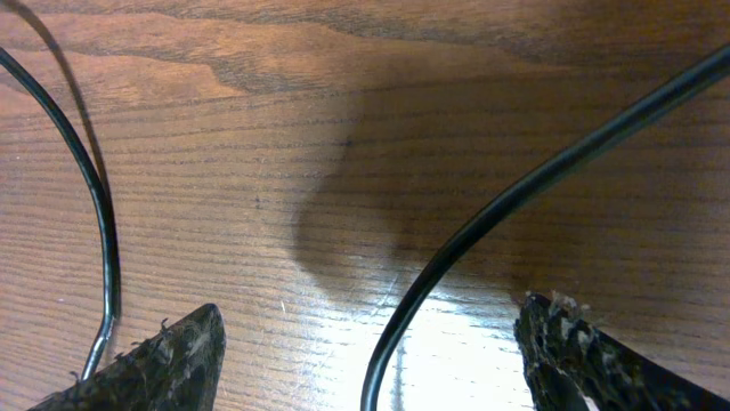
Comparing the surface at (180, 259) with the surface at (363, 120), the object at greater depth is the surface at (180, 259).
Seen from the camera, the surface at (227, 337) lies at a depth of 5.4in.
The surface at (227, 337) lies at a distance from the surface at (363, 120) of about 3.7in.
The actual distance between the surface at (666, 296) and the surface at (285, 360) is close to 4.5in.
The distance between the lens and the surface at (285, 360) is 5.1in.
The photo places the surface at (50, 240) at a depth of 6.3in.
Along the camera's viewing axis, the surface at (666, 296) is 3.6in out.
